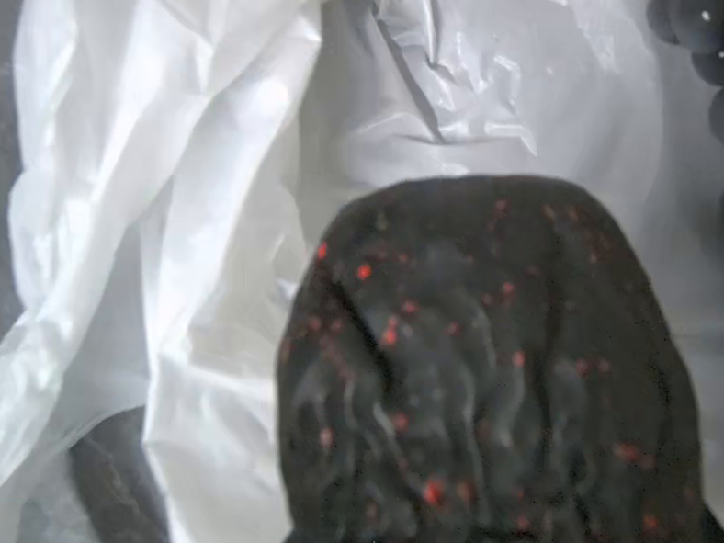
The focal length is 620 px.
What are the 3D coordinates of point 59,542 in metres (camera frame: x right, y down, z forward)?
(-0.086, 0.074, 0.231)

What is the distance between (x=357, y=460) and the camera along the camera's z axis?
68 millimetres

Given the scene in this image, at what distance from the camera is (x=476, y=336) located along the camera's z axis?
0.064 meters

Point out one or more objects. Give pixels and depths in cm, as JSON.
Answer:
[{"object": "dark brown wrinkled fruit", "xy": [492, 379], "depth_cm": 6.3}]

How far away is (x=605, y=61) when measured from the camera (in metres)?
0.171

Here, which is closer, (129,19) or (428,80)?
(129,19)

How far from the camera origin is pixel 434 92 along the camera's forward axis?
18.8cm

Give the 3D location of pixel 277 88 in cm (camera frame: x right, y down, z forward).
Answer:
(-1.8, -3.8, 14.2)

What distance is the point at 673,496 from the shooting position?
0.063 m

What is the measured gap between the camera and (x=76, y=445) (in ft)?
0.750

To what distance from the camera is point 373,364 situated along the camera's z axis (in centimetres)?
6.8

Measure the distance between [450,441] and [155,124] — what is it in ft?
0.335

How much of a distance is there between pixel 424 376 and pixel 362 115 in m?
0.140

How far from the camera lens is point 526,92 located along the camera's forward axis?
179 millimetres

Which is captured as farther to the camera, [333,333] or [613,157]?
[613,157]

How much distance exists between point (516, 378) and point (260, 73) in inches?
4.04

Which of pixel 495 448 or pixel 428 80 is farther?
pixel 428 80
